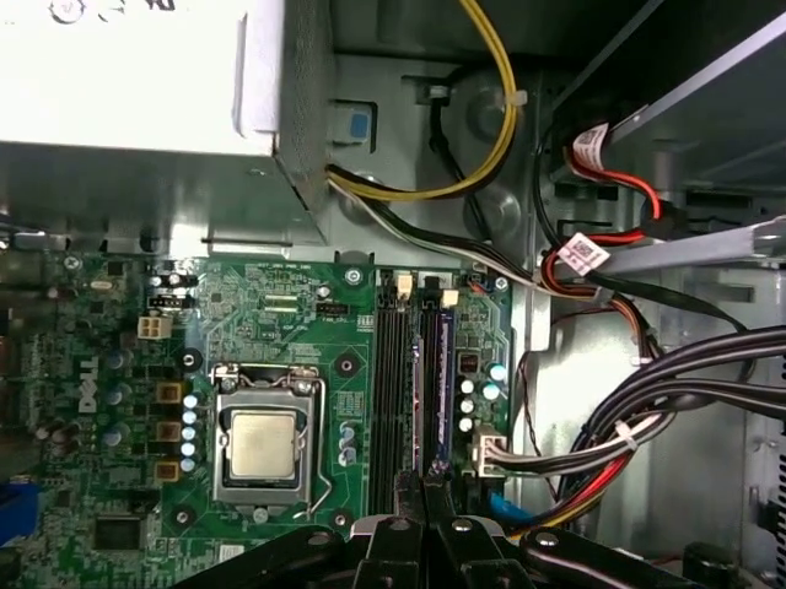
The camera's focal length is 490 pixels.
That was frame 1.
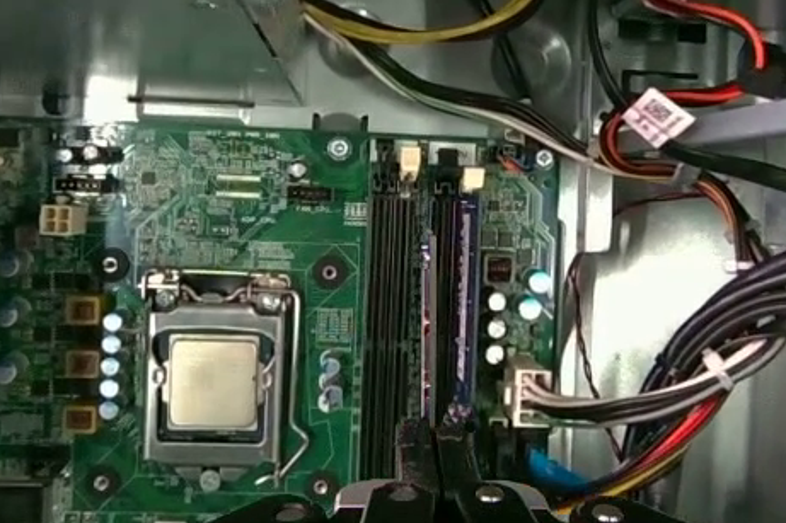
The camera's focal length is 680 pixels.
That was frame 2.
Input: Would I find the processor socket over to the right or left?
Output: left
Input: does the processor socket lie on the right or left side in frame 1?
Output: left
